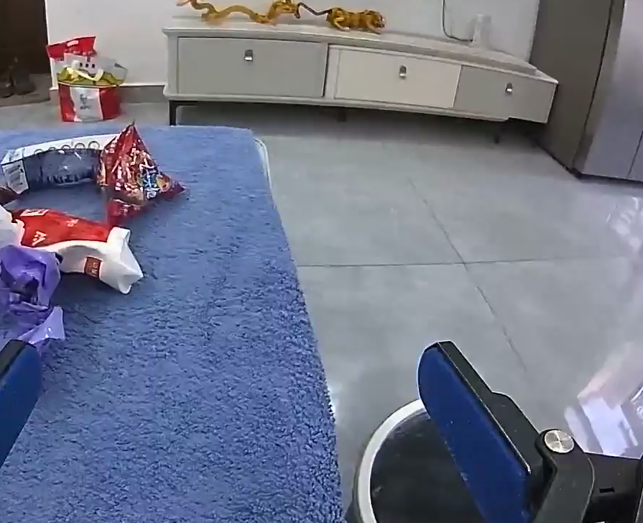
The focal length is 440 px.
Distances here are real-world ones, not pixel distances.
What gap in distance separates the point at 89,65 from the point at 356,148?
1.15 metres

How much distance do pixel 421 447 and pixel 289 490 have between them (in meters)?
0.40

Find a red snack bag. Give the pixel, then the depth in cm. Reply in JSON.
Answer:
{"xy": [135, 170], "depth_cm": 33.9}

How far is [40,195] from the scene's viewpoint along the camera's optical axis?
0.36 meters

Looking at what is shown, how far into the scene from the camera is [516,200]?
5.096 ft

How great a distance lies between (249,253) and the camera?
340 millimetres

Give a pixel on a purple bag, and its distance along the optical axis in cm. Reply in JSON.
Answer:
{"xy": [24, 282], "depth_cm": 21.9}

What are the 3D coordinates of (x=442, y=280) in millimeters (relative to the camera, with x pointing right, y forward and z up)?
(313, 1119, -51)

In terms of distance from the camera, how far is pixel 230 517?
0.608 ft

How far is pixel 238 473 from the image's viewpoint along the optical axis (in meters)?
0.20

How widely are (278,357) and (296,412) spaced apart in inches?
1.59

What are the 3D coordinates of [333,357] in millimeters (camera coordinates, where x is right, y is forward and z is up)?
(28, 870, -189)

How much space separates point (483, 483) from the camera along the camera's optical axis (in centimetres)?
8.1

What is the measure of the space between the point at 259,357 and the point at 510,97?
79.06 inches

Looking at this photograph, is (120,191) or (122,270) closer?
(122,270)

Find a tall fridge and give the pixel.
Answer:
(631, 1)

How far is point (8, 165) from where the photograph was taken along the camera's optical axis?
1.052ft

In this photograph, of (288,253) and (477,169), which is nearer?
(288,253)

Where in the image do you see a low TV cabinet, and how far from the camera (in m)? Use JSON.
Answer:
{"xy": [358, 73], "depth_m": 1.676}

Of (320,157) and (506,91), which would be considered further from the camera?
(506,91)

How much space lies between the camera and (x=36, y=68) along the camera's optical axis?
205.5cm

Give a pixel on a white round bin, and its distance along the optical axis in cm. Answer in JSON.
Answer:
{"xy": [429, 505], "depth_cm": 53.7}
